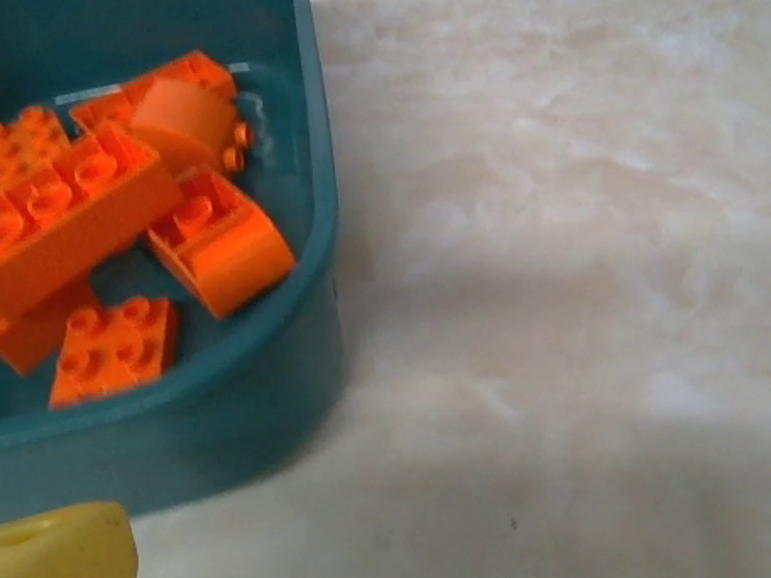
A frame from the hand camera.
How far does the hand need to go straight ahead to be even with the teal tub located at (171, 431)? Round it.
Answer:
4 centimeters
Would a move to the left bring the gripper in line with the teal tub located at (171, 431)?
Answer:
yes
